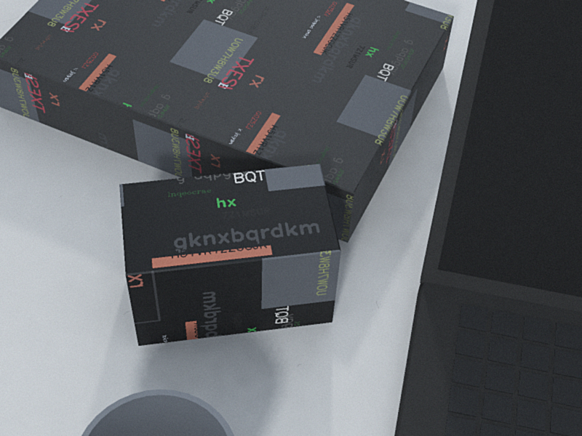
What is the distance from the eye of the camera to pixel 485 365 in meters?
0.56

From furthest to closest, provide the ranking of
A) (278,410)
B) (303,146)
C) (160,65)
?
(160,65), (303,146), (278,410)

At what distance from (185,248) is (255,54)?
18.7 cm

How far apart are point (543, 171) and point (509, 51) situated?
0.07m

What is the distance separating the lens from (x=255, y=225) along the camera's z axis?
54.1 centimetres

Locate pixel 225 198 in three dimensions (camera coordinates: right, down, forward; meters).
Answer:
(-0.038, -0.011, 0.553)

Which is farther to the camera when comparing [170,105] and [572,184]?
[170,105]

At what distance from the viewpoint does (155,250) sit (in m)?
0.53

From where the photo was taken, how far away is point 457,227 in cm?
58.3

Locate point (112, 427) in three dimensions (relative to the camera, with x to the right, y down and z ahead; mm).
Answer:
(-87, 102, 472)

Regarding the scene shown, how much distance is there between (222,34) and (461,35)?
0.20 meters

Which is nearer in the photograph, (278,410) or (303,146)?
(278,410)

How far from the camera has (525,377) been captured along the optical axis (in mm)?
558

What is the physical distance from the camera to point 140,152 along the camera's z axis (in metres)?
0.66

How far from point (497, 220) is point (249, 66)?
0.651 ft

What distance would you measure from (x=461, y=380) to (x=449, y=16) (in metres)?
0.27

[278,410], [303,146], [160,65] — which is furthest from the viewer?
[160,65]

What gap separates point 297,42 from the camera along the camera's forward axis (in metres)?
0.67

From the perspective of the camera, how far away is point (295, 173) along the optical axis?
56.6cm

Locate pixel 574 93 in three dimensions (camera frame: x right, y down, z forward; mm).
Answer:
(159, -70, 545)

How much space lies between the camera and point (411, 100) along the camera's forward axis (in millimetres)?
657

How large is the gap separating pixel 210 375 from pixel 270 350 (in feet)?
0.13

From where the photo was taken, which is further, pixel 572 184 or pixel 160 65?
pixel 160 65
